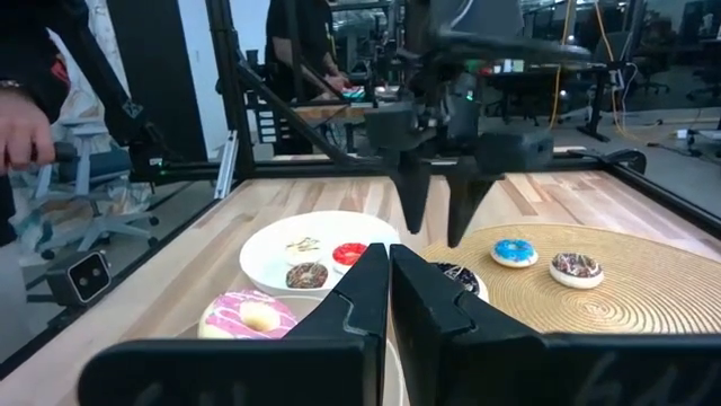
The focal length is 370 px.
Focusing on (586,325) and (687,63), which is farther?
(687,63)

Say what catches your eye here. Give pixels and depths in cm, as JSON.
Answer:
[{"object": "tiny blue donut", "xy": [515, 250], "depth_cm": 42.2}]

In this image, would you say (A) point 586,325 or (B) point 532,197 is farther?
(B) point 532,197

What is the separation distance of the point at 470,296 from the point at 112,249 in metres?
2.677

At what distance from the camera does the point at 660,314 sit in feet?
1.083

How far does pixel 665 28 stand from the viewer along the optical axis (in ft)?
12.667

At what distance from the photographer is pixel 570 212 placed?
1.783 ft

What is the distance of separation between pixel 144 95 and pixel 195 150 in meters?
0.584

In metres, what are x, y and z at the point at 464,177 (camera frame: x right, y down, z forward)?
(0.089, -0.022, 0.313)

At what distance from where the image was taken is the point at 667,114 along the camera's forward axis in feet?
13.496

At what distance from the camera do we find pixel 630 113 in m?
4.153

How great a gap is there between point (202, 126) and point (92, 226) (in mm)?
1279

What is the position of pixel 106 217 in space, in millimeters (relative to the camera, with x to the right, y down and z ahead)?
(-1676, 91, 2396)

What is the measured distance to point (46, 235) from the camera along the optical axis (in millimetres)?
2149

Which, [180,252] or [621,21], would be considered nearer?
[180,252]

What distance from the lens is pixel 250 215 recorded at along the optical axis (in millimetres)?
614

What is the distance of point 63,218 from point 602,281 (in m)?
2.797

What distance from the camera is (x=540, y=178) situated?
0.691 m
